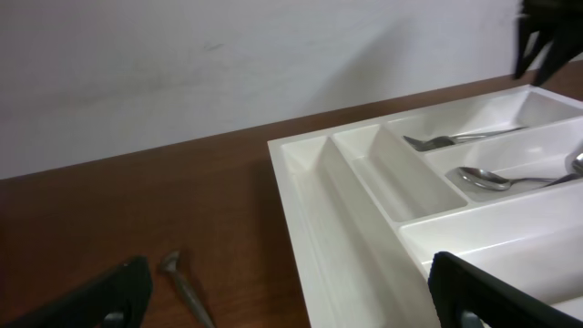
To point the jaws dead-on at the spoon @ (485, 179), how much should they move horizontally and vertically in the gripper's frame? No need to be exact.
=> Right by 9 inches, then down by 4 inches
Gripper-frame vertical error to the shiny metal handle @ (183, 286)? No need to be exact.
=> Down by 7 inches
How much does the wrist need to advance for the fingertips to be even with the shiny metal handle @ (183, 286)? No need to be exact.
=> 6 inches
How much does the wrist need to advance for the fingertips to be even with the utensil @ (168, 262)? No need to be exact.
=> 7 inches
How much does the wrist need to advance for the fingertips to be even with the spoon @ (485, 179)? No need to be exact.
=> 10 inches
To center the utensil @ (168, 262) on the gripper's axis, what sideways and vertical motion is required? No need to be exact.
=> Left by 5 inches, then down by 7 inches
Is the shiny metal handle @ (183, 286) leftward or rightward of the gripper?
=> Left
